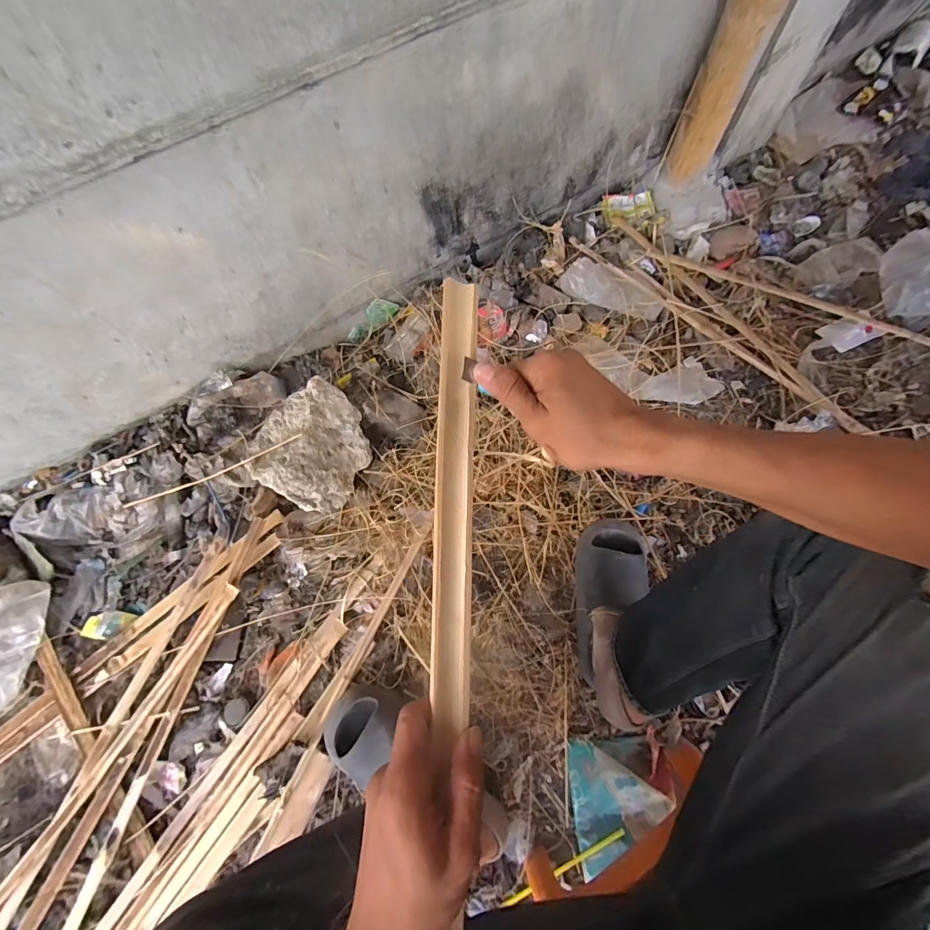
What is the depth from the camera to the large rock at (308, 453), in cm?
78.8
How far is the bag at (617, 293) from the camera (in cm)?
92.2
